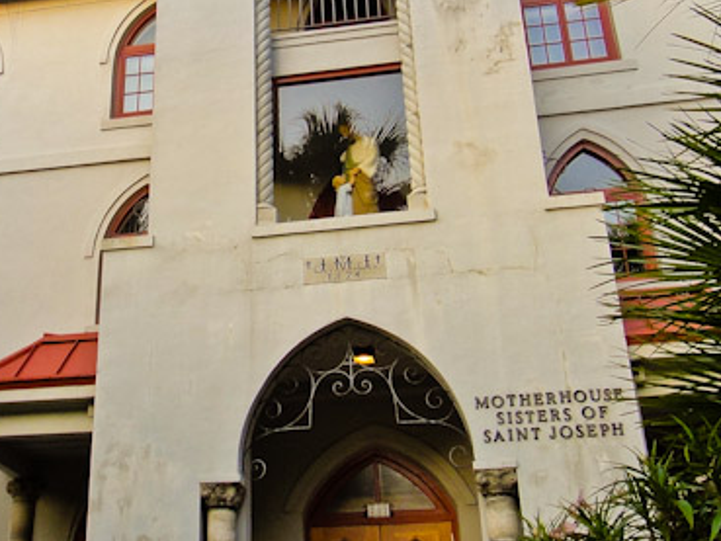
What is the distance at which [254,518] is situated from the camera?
45.1 ft

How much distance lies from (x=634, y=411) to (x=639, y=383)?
291 mm

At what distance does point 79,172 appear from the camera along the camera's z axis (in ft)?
51.7

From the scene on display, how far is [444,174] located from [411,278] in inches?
49.6

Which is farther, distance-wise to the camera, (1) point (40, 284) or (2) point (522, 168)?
(1) point (40, 284)

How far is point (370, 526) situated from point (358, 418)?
49.6 inches

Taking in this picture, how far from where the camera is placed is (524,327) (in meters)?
11.7

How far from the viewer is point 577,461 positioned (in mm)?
11137

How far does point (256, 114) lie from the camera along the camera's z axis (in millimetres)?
13244

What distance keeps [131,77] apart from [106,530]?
7.54 m

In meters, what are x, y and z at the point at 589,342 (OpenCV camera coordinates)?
(2.21, 0.69, 11.49)

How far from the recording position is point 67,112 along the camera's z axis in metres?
16.3

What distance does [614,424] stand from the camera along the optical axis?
1120cm

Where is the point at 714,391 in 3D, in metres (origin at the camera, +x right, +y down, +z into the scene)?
(1.79, 0.61, 6.08)

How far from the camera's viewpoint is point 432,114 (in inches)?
504

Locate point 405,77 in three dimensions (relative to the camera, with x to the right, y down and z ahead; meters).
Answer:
(0.52, -2.26, 13.27)

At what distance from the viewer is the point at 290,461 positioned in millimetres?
14005

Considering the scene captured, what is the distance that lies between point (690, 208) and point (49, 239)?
1137 centimetres

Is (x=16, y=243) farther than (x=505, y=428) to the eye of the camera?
Yes

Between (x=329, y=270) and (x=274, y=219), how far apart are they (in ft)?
3.17
